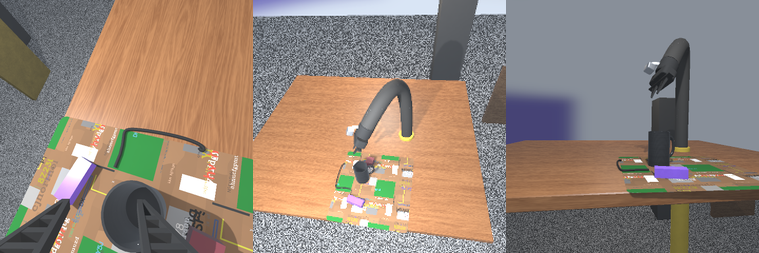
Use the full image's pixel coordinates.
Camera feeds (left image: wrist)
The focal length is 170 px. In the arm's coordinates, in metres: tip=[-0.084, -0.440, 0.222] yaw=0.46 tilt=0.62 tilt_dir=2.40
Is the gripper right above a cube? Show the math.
Cube: pixel (204, 241)
Going straight down, the gripper lands at: (151, 198)
Offset right in the image ≈ 0.069 m
Offset up in the image ≈ -0.051 m
Image right, in the arm's axes = (cos(yaw), sin(yaw)) = (cos(0.46), sin(0.46)) = (0.896, 0.444)
Image up, in the arm's axes = (-sin(yaw), cos(yaw)) = (-0.444, 0.896)
Move = offset right * image right + offset up * image up = 0.069 * (0.896, 0.444) + (-0.051) * (-0.444, 0.896) = (0.084, -0.015) m
Goal = tip + move = (-0.084, -0.440) + (0.084, -0.015) = (0.000, -0.455) m
Length of the move = sqrt(0.084^2 + (-0.015)^2) = 0.085 m
Lined up (within 0.02 m)? 0.085 >= 0.02, so no
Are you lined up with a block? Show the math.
Block: pixel (75, 179)
Going straight down, the gripper lands at: (151, 198)
Offset right in the image ≈ -0.134 m
Offset up in the image ≈ 0.029 m
Image right, in the arm's axes = (cos(yaw), sin(yaw)) = (cos(0.46), sin(0.46)) = (0.896, 0.444)
Image up, in the arm's axes = (-sin(yaw), cos(yaw)) = (-0.444, 0.896)
Move = offset right * image right + offset up * image up = -0.134 * (0.896, 0.444) + 0.029 * (-0.444, 0.896) = (-0.133, -0.034) m
Goal = tip + move = (-0.084, -0.440) + (-0.133, -0.034) = (-0.217, -0.474) m
Length of the move = sqrt((-0.133)^2 + (-0.034)^2) = 0.137 m
Lined up (within 0.02 m)? 0.137 >= 0.02, so no
